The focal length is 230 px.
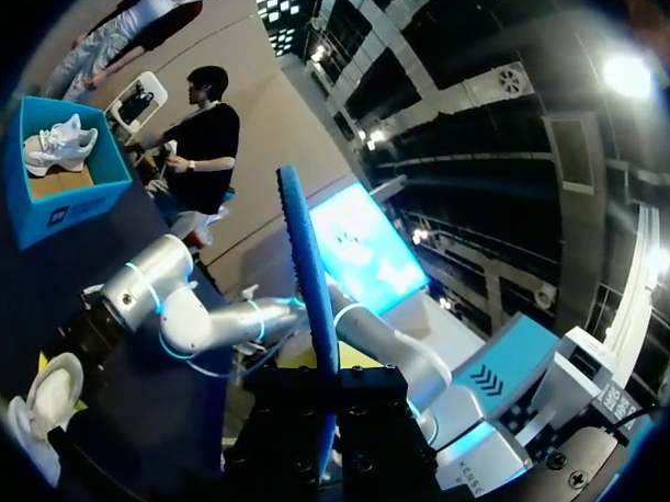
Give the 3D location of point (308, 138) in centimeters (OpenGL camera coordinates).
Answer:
(-25.6, 110.4, -208.4)

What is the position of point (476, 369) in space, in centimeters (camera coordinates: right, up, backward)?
(136.6, -113.7, -171.5)

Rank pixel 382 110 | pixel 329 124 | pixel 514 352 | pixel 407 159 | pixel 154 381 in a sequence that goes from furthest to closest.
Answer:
pixel 329 124
pixel 407 159
pixel 382 110
pixel 514 352
pixel 154 381

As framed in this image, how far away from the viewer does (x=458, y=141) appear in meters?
3.78

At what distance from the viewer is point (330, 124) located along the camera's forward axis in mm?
6228

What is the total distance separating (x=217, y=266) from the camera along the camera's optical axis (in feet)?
7.00

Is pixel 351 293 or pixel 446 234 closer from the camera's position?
pixel 351 293

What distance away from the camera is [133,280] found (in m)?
0.26

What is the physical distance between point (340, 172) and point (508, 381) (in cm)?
257.2

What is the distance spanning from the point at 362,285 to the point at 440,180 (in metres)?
4.25

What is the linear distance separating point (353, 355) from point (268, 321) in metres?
0.48

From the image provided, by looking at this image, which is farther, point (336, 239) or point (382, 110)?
point (382, 110)

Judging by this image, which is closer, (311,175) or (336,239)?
(336,239)

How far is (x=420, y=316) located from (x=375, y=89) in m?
5.02

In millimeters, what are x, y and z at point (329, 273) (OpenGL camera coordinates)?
(-44, -180, -1850)

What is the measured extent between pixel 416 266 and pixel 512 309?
5.10m

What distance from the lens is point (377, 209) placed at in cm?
185.7

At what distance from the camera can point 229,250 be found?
6.980 feet

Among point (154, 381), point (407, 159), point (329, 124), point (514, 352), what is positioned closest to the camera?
point (154, 381)

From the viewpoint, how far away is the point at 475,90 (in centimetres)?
268.1

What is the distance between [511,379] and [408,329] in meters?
1.44

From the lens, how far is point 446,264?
6124 millimetres

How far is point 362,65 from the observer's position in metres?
4.20
